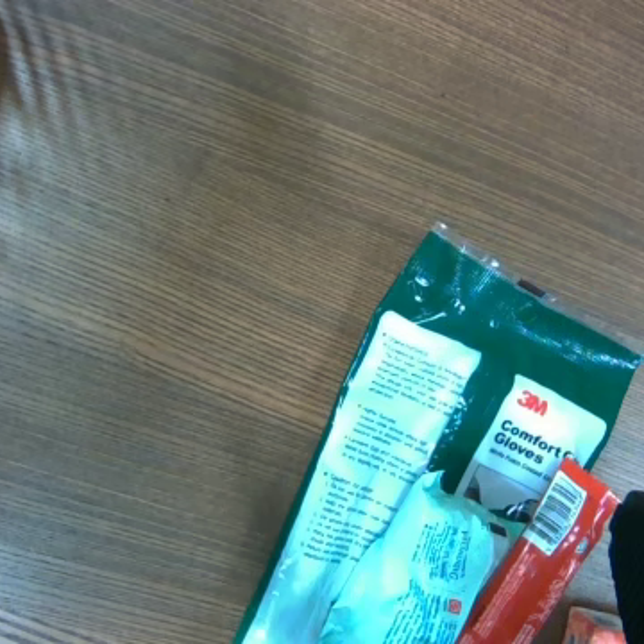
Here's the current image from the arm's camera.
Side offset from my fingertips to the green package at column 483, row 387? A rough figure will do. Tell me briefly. It comes to 3 in to the right.
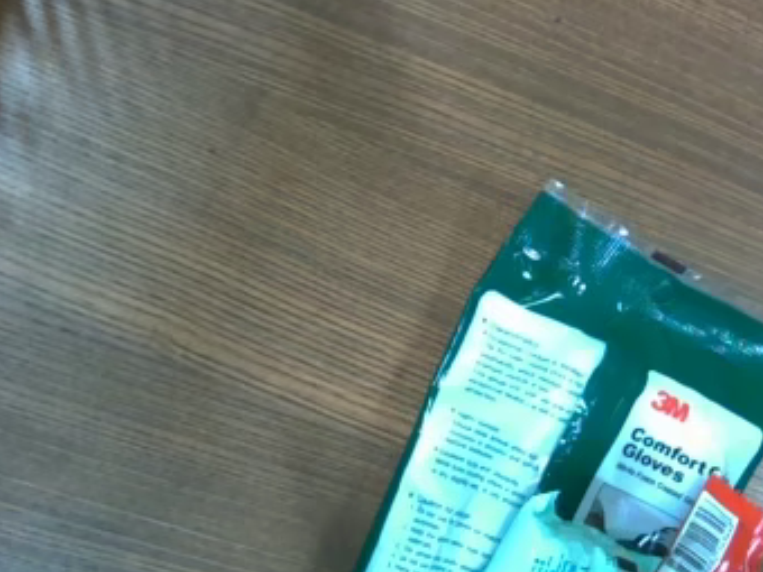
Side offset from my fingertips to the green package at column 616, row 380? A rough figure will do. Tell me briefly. It comes to 3 in to the right.
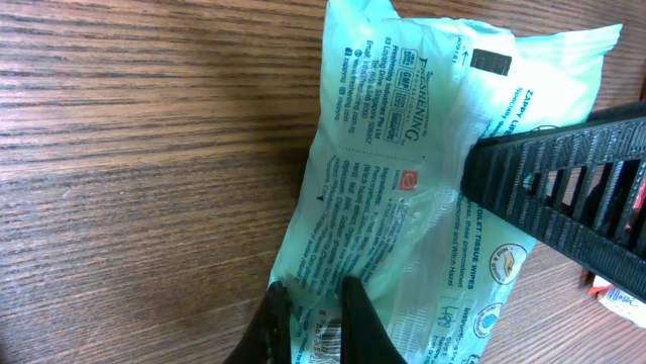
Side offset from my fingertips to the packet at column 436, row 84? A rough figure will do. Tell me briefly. It comes to 1 in to the right.
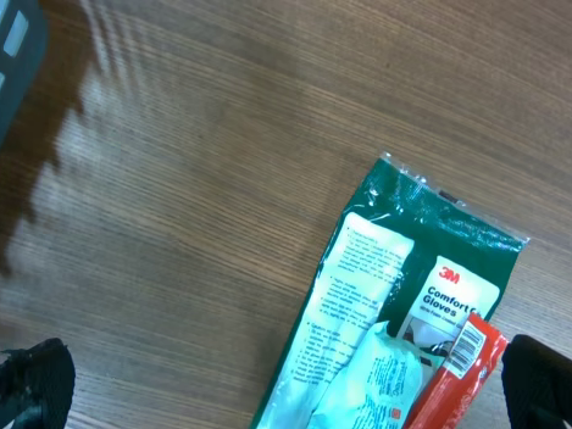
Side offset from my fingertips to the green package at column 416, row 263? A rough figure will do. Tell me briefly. It comes to 3 in to the right.
